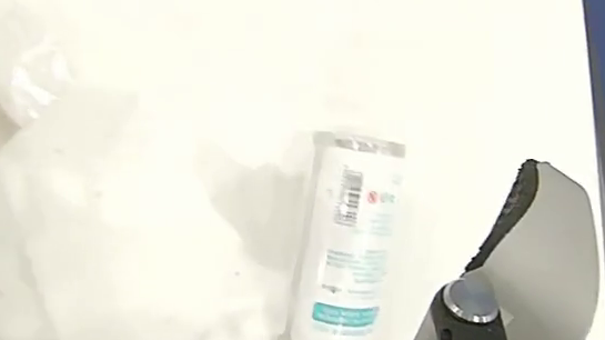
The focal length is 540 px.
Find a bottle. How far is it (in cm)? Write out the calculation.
Location: (348, 252)
Edges: (301, 244), (390, 261)
Span in pixels = √((390 - 301)² + (261 - 244)²) = 91 px
True span ≈ 3.6 cm
Depth = focal length · true span / span in pixels = 540 · 3.6 / 91 = 21.4 cm
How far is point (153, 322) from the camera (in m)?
0.26
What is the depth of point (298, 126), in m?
0.25
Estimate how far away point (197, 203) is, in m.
0.26
